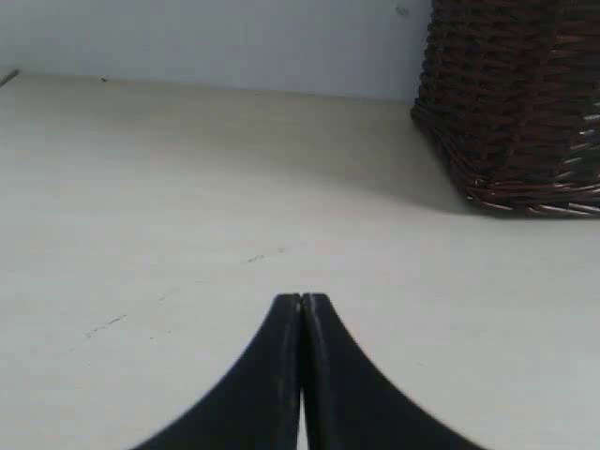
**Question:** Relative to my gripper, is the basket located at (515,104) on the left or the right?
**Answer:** right

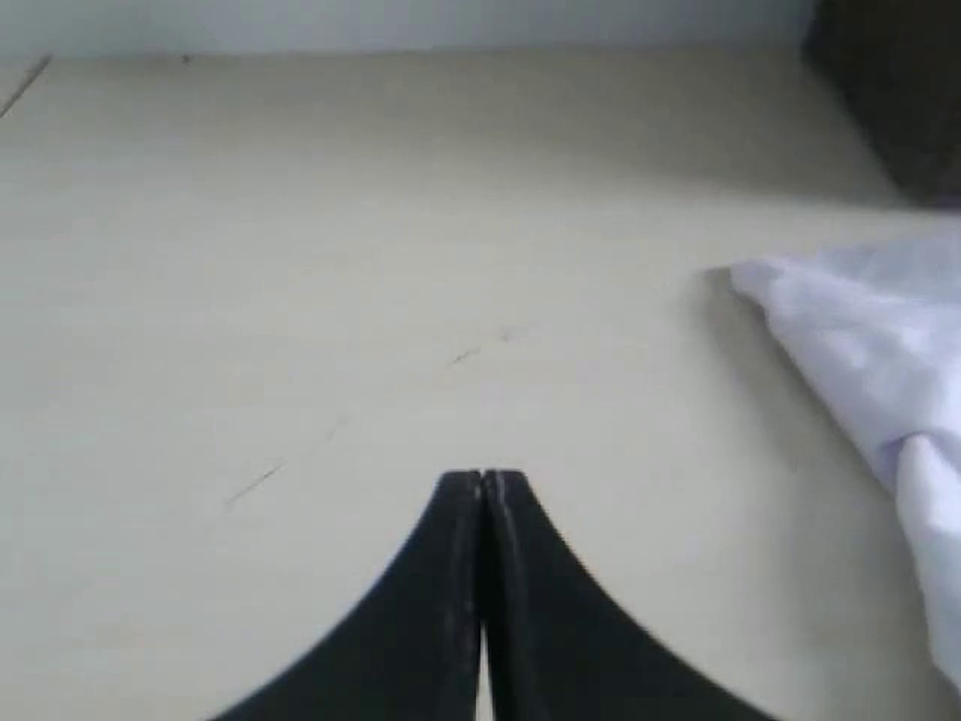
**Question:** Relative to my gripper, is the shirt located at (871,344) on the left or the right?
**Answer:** right

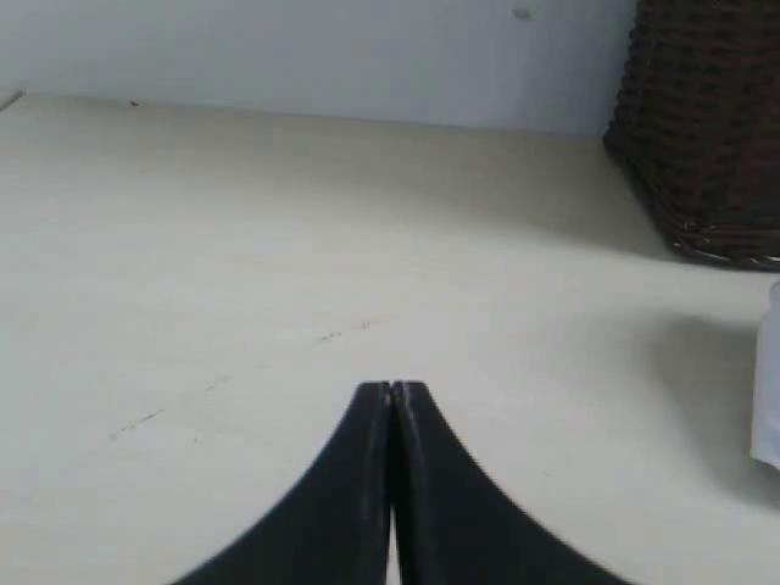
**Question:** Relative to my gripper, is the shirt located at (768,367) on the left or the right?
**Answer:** right

